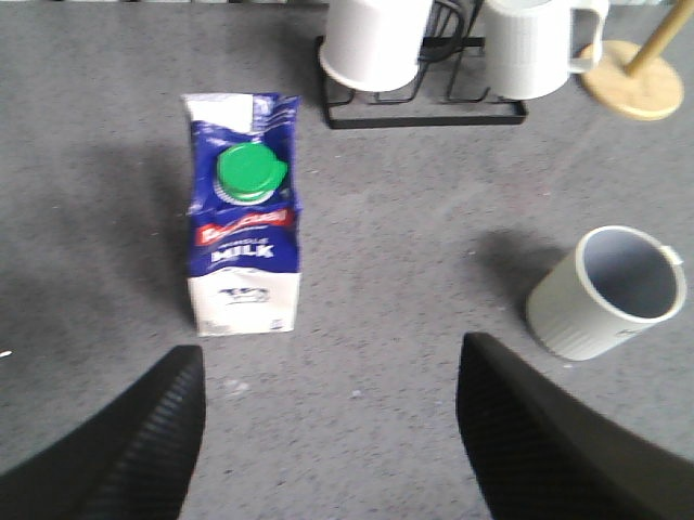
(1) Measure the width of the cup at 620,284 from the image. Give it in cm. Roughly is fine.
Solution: About 8 cm across.
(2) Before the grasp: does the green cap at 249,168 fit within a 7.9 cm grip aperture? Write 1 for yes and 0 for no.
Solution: 1
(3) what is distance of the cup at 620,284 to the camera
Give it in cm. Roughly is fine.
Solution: 46 cm, roughly.
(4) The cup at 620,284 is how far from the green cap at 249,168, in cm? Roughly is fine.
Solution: About 34 cm apart.
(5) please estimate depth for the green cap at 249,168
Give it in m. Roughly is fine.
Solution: Around 0.29 m.
